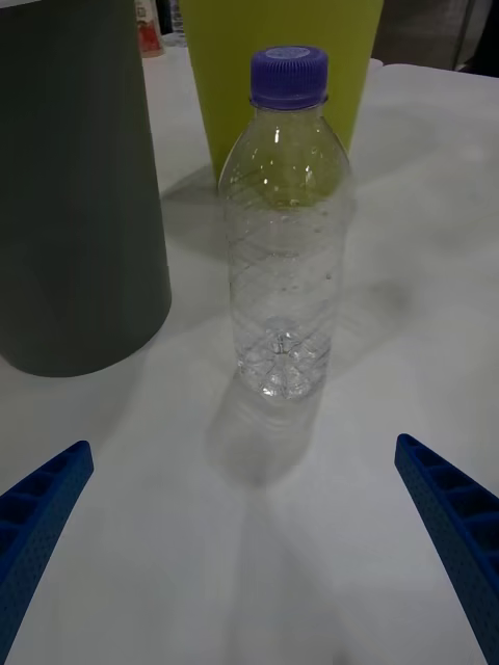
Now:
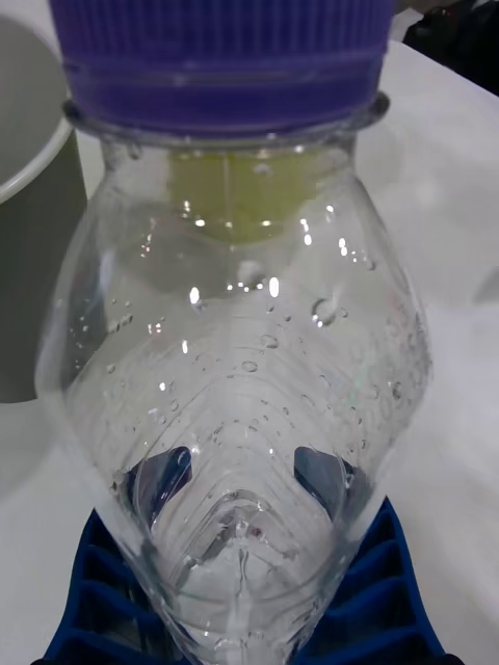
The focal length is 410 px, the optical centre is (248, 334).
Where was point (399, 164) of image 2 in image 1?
[439, 139]
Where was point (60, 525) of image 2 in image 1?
[145, 491]
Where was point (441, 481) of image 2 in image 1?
out of view
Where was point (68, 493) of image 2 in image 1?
[150, 455]
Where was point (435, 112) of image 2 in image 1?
[459, 100]
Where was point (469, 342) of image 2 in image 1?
out of view
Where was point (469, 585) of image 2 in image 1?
out of view
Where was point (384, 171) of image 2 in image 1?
[425, 146]
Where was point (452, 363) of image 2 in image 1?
out of view
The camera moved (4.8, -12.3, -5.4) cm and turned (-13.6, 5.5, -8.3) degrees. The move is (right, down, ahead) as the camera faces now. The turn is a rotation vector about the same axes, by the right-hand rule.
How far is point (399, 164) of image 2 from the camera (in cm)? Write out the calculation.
Match in image 1: (439, 139)
Lens distortion: small
With the camera's turn undone = (439, 139) rotated by (13.6, -5.5, 8.3) degrees = (452, 47)
Shift in y = 47 - 164 = -117 px
Pixels from centre = 47 - 334 = -287 px
Depth = (focal length * move down - pixels from centre * move ahead) / shift = (410 * (-12.3) - (-287) * (-5.4)) / (-117) = (-5043 - 1549.8) / (-117) = -6592.8 / (-117) = 56.3 cm
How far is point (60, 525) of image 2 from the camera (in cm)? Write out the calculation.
Match in image 1: (145, 491)
Lens distortion: small
With the camera's turn undone = (145, 491) rotated by (13.6, -5.5, 8.3) degrees = (95, 372)
Shift in y = 372 - 525 = -153 px
Pixels from centre = 372 - 334 = 38 px
Depth = (focal length * move down - pixels from centre * move ahead) / shift = (410 * (-12.3) - 38 * (-5.4)) / (-153) = (-5043 - (-205.2)) / (-153) = -4837.8 / (-153) = 31.6 cm
